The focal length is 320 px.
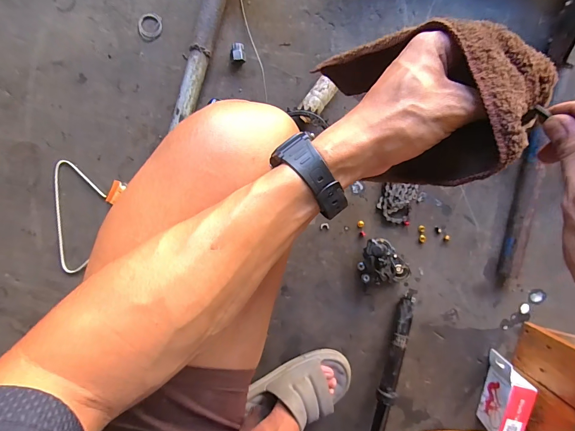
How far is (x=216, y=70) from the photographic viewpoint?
59.6cm

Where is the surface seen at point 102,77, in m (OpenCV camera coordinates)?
(-0.332, -0.247, 0.583)

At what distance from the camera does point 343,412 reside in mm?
688

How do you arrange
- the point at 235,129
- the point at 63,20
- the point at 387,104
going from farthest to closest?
the point at 63,20, the point at 235,129, the point at 387,104

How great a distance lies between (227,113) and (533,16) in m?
0.712

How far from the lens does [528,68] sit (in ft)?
0.724

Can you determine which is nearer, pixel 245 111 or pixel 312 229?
pixel 245 111

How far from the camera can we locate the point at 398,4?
1.999ft

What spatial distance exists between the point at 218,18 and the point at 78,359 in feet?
1.883

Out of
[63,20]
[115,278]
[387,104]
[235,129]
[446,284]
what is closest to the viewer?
[115,278]

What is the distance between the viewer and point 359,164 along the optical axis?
0.744ft

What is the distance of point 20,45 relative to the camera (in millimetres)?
566

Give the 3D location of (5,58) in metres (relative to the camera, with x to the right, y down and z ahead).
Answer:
(-0.493, -0.275, 0.569)

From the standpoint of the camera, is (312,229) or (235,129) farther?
(312,229)

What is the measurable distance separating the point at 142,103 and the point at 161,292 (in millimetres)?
505

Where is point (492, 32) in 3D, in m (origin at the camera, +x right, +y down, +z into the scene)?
(0.140, -0.125, 0.220)

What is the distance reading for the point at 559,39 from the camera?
609mm

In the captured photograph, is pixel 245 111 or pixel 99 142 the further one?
pixel 99 142

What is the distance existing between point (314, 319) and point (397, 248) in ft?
0.742

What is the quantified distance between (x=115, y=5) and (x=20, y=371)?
24.33 inches

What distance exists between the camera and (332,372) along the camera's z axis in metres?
0.642

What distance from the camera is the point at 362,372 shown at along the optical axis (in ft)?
2.266

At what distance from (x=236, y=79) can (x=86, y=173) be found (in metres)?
0.329
